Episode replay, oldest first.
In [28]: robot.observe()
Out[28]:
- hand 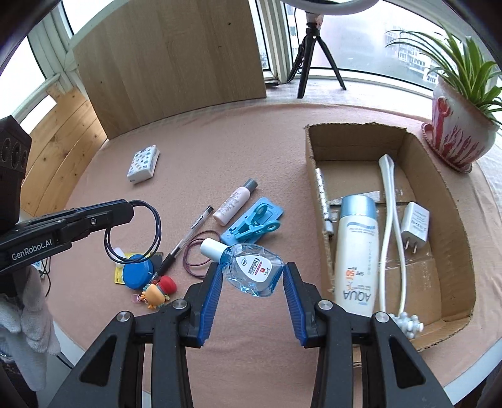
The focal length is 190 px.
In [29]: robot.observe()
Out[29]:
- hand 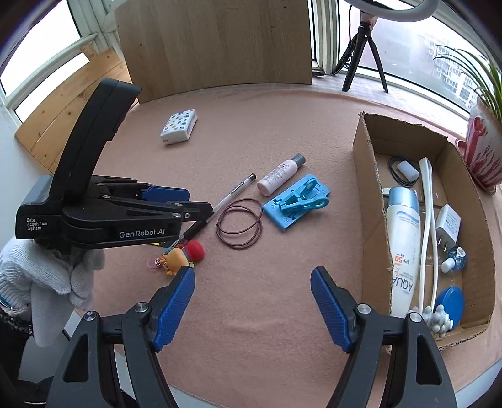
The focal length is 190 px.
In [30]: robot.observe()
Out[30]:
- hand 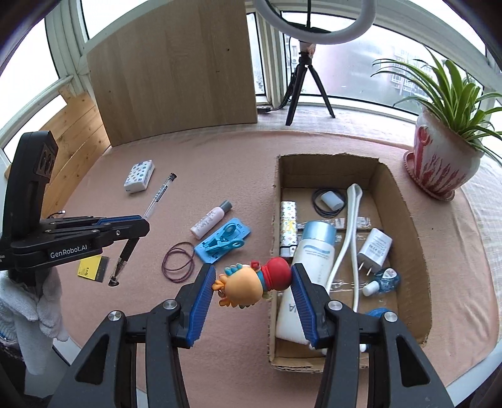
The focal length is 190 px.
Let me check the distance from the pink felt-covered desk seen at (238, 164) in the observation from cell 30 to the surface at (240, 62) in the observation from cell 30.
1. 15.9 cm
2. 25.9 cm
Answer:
2
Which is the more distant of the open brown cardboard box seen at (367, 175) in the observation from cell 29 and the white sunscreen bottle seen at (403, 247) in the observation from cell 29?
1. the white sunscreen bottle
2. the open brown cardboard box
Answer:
2
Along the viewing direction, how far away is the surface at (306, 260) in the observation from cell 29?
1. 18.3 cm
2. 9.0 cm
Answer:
1
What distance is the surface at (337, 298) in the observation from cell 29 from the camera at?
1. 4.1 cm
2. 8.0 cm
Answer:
2
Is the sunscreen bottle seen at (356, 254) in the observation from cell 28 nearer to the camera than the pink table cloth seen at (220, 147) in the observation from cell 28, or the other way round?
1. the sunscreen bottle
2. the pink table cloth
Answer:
1
